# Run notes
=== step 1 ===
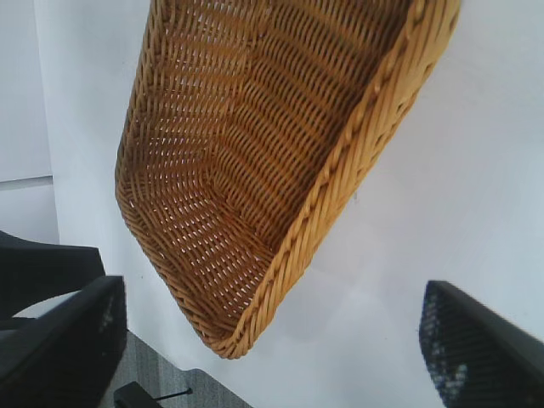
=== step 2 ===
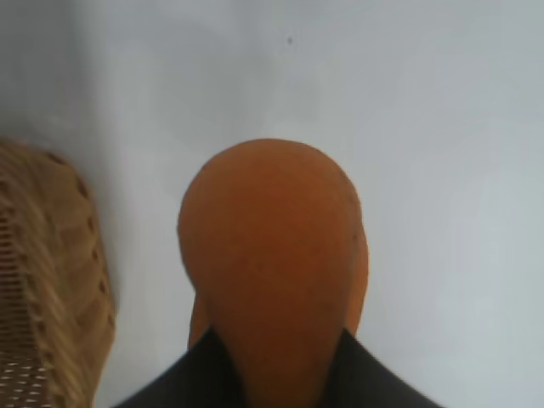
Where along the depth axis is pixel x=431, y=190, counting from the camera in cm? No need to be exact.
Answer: ~26 cm.
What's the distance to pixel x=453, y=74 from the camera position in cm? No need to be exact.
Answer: ~25 cm.
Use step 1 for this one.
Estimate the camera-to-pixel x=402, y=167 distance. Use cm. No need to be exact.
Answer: ~26 cm.
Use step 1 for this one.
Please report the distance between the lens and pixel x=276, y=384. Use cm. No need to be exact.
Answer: ~39 cm.
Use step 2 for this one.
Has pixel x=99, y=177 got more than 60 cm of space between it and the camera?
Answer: No.
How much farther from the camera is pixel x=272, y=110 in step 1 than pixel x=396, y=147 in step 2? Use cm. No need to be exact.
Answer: 7 cm.
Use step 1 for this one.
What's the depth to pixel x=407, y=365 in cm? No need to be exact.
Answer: ~29 cm.
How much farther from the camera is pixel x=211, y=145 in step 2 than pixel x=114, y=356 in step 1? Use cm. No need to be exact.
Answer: 15 cm.
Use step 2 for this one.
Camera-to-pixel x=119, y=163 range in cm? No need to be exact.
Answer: ~27 cm.
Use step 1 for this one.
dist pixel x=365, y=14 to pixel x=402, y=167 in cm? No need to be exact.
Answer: ~10 cm.
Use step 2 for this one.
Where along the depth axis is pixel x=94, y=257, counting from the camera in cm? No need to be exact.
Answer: ~27 cm.
